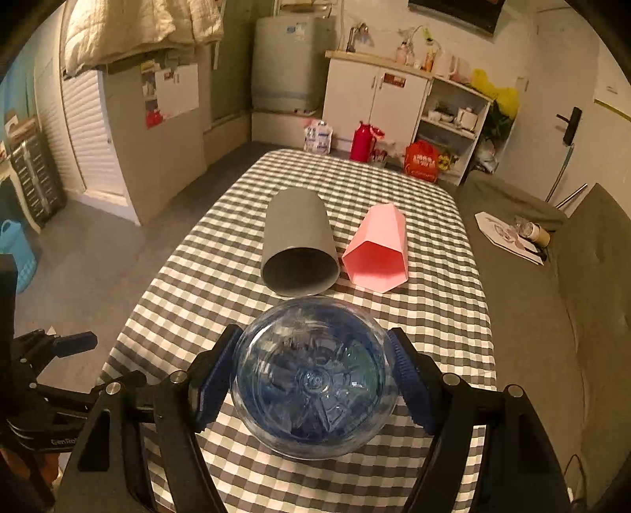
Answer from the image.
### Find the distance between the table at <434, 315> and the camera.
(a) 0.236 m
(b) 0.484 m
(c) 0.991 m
(a)

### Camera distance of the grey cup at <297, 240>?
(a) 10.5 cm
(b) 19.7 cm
(b)

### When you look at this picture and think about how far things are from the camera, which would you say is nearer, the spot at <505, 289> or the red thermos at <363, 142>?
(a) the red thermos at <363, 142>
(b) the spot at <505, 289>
(b)

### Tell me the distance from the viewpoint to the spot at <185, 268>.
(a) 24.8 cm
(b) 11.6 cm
(a)

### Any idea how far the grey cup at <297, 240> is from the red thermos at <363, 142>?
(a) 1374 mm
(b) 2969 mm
(a)

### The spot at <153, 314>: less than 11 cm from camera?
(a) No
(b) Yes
(a)

